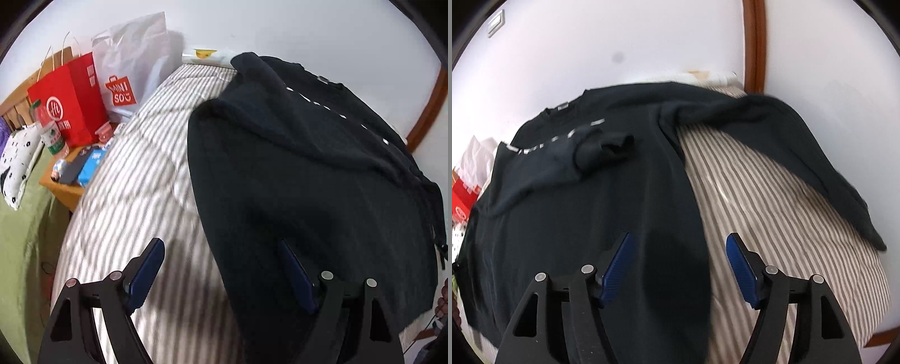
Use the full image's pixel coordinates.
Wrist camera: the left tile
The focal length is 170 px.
> Am I right that the white Miniso bag near (126, 70) is closer to the camera than the striped bed near (134, 179), or not? Answer yes or no.
No.
> What's the camera-distance offset of pixel (308, 116) beyond the black sweatshirt near (308, 173), in inches? Tell me briefly.
Roughly 2.5 inches farther from the camera.
> What is the distance between the camera and pixel (287, 153), in inches? Tell me briefly.
Approximately 7.3 inches.
> In this picture, how far from the camera is pixel (257, 82), in inches? Answer in a sentence.
The camera is 9.9 inches from pixel (257, 82).
> Depth to pixel (200, 61), please. I need it in inches. Tell me briefly.
Around 13.2 inches.
> I want to know how far pixel (190, 84) is from the camera. I need it in inches. Tell me briefly.
Approximately 11.1 inches.
> Calculate the distance from the striped bed near (134, 179) to the white Miniso bag near (126, 70). I need it in inches. Tell me briefly.
approx 13.3 inches
